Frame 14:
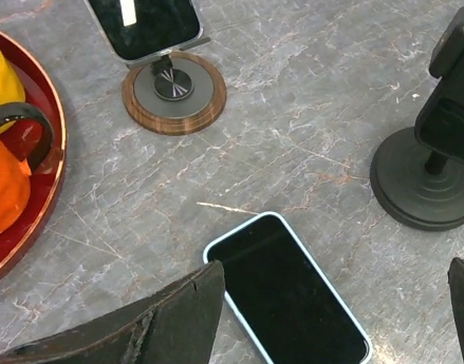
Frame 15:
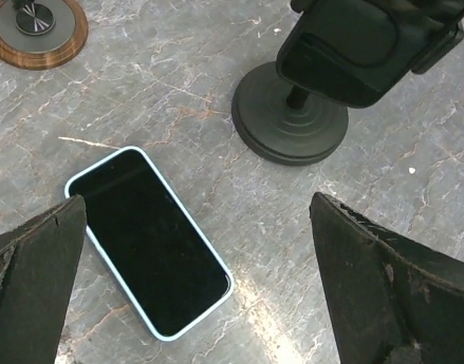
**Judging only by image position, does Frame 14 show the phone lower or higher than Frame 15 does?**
lower

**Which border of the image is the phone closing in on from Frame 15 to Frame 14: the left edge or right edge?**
right edge

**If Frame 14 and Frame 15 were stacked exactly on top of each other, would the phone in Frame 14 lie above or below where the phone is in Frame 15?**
below

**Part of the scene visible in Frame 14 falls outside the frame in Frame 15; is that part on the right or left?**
left

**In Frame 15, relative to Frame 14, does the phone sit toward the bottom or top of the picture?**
top

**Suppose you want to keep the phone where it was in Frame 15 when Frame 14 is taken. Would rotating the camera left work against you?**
yes

